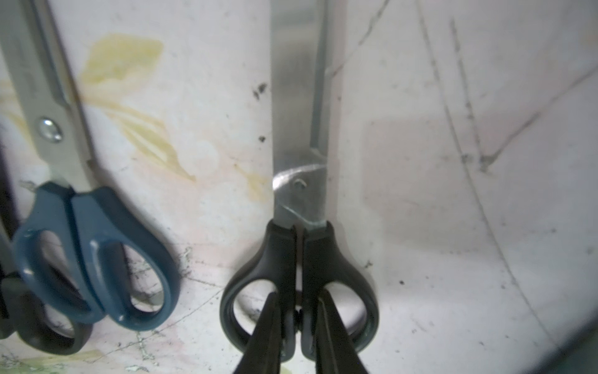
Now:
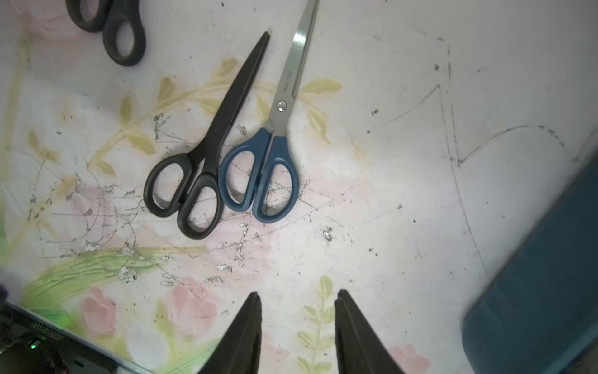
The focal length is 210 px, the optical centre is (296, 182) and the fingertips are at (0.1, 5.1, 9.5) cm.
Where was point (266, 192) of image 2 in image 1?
[133, 278]
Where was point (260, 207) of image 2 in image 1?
[127, 307]
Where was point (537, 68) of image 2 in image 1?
out of view
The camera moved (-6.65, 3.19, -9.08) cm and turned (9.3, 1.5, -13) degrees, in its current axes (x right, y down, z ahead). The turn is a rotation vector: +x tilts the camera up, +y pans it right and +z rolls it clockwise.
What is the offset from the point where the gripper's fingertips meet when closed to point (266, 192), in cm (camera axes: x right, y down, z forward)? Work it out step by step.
Same point in image 1: (133, 278)
Lens distortion: small
Corrected for the turn = (133, 278) rotated by (-9.3, -1.5, 13) degrees = (87, 280)
Shift in x = 87 - 266 = -179 px
Pixels from centre = 87 - 296 = -209 px
Depth = (focal length × move right - pixels from centre × move ahead) / shift = (210 × (-6.65) - (-209) × (-9.08)) / (-179) = (-1396.5 - 1897.72) / (-179) = -3294.22 / (-179) = 18.4 cm
Right of the camera = (x - centre x) × depth / focal length = (266 - 296) × 18.4 / 210 = -2.6 cm
Down from the camera = (y - centre y) × depth / focal length = (192 - 182) × 18.4 / 210 = 0.9 cm
From the fingertips = (right, down, depth) - fingertips = (-2.6, 0.9, 18.4) - (0.1, 5.1, 9.5) = (-2.7, -4.2, 8.9) cm
Between the fingers? no
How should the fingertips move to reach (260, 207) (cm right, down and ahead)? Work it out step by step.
Same point in image 1: (127, 307)
Lens distortion: small
Corrected for the turn = (127, 307) rotated by (-9.3, -1.5, 13) degrees = (68, 312)
Shift in x = 68 - 260 = -192 px
Pixels from centre = 68 - 296 = -228 px
Depth = (focal length × move right - pixels from centre × move ahead) / shift = (210 × (-6.65) - (-228) × (-9.08)) / (-192) = (-1396.5 - 2070.24) / (-192) = -3466.74 / (-192) = 18.1 cm
Right of the camera ≈ -3.1 cm
Down from the camera ≈ 1.9 cm
From the fingertips = (right, down, depth) - fingertips = (-3.1, 1.9, 18.1) - (0.1, 5.1, 9.5) = (-3.2, -3.2, 8.6) cm
Between the fingers? no
